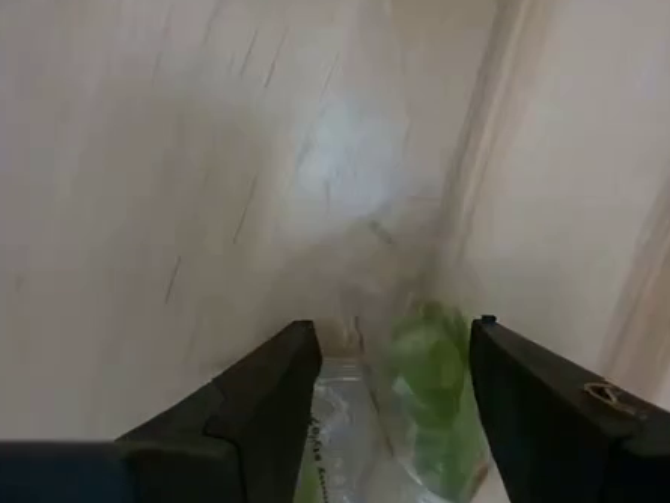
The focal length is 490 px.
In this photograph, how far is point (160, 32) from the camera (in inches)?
3.65

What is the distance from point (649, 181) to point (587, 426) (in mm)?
87

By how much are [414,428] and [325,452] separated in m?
0.02

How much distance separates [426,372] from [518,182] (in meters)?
0.05

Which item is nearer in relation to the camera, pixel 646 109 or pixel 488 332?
pixel 488 332

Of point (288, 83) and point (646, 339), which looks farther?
point (646, 339)

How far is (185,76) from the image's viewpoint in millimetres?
95

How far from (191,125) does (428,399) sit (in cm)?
8.0

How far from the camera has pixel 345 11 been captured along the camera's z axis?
99mm

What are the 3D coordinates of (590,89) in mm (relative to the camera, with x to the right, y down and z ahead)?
(61, -39, 114)

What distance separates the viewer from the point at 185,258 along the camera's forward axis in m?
0.10

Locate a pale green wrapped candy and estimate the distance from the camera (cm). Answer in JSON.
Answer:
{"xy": [434, 386], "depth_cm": 11.4}

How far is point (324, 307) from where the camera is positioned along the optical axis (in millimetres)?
107

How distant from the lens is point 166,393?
103 mm

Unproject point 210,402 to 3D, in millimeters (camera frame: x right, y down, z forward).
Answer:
(-18, 21, 69)

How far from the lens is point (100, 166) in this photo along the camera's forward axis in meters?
0.09

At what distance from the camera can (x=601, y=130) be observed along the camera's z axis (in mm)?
116

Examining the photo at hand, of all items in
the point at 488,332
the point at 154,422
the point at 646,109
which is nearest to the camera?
the point at 154,422
